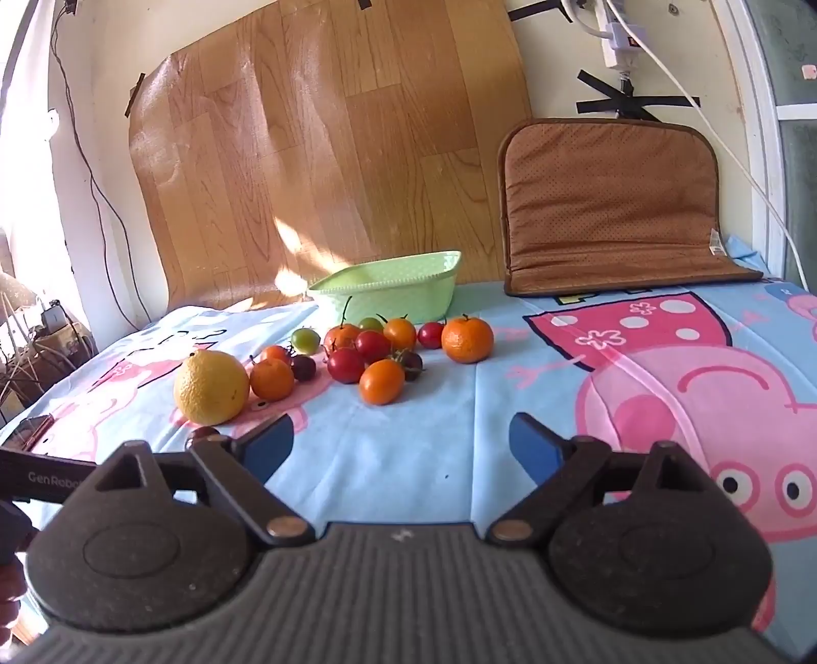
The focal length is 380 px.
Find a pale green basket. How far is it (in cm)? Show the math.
Position in the image: (415, 286)
Opposite edges: (318, 304), (454, 283)
Span in pixels = sqrt((454 - 318)**2 + (304 - 283)**2) = 138 px
Actual span ~ 15.6 cm
Depth = focal length * actual span / span in pixels = 380 * 15.6 / 138 = 43.0 cm
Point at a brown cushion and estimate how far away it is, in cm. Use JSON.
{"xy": [608, 204], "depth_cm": 48.8}
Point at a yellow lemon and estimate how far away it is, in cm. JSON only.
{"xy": [211, 388], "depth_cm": 26.6}
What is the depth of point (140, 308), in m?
0.768
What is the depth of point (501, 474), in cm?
18.4
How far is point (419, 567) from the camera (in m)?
0.048
